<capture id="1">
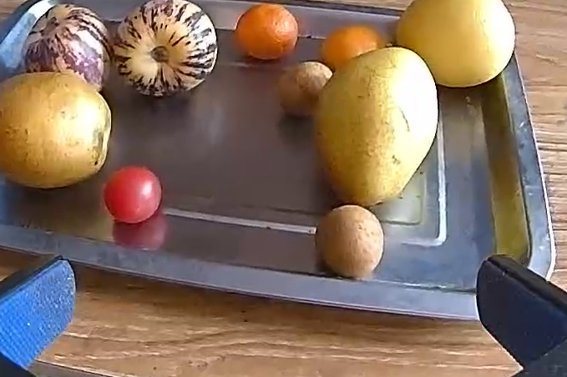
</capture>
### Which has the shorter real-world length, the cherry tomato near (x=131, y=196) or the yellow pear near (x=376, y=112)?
cherry tomato

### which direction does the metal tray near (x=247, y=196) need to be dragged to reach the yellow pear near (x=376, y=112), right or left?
right

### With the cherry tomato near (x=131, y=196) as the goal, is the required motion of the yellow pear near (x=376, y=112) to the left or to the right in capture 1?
left

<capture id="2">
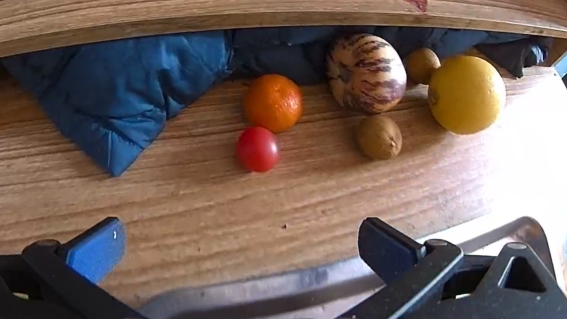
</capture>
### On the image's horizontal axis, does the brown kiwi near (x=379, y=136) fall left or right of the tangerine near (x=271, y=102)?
right

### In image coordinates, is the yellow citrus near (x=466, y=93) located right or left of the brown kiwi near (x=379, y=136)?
right

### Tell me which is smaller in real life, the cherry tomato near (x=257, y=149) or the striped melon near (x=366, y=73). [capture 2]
cherry tomato

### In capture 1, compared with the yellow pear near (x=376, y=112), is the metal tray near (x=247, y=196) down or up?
down

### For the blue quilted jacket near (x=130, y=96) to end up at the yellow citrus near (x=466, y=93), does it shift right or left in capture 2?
right

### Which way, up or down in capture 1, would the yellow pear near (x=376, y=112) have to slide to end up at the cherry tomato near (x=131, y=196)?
down

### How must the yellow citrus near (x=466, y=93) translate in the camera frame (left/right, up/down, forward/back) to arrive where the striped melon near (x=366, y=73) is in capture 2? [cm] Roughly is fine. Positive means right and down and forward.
-7, -1, -1

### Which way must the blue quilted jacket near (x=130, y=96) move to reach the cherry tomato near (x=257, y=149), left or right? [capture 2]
right

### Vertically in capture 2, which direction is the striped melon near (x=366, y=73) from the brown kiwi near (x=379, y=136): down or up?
up

